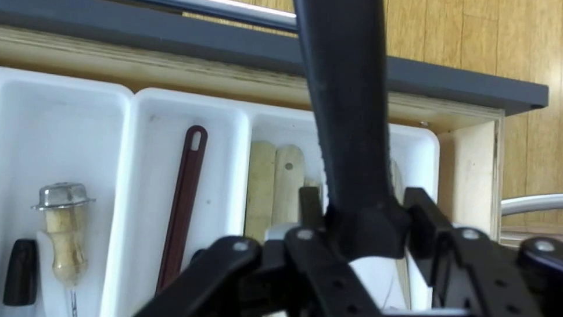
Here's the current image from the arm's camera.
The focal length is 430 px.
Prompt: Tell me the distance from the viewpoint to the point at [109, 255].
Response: Looks like 342mm.

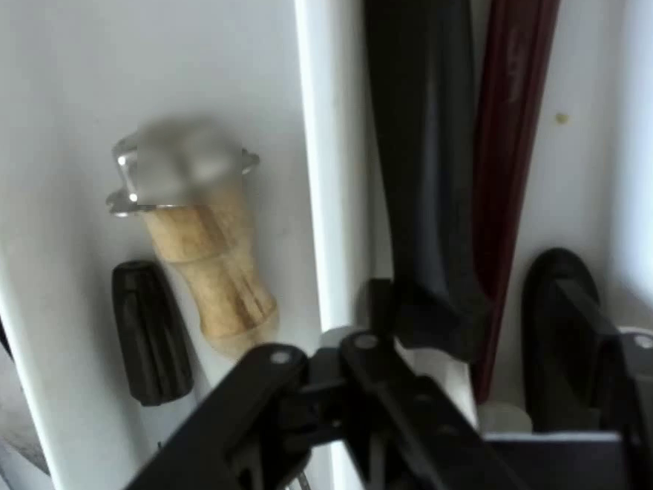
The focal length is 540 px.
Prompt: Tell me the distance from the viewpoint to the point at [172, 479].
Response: Looks like 85mm.

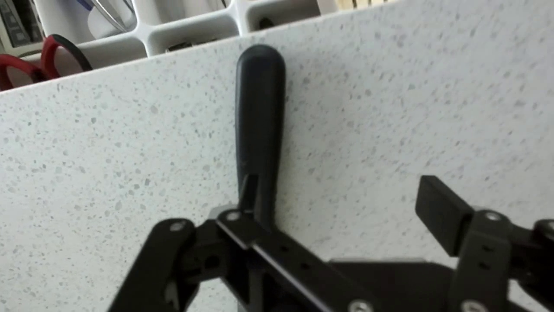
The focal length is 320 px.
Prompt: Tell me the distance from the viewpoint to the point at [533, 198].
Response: Looks like 214mm.

